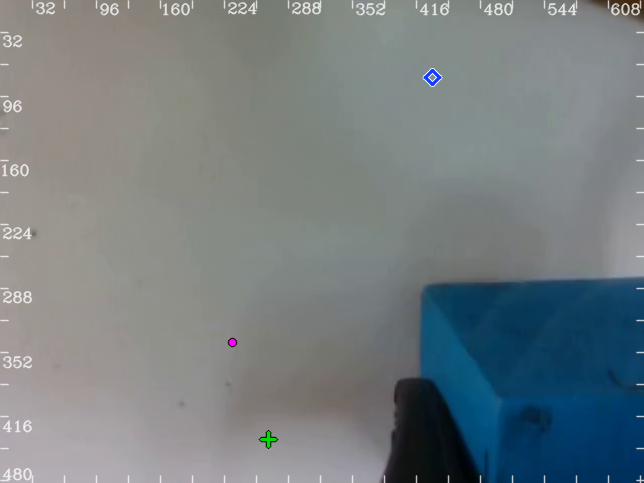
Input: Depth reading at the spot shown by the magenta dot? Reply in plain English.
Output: It's roughly 118 mm from the lens.
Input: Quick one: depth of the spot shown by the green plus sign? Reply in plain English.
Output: I'd say 127 mm.
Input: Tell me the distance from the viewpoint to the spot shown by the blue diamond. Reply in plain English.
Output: That's 115 mm.
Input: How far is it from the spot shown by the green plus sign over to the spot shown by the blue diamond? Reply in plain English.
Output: Approximately 78 mm.
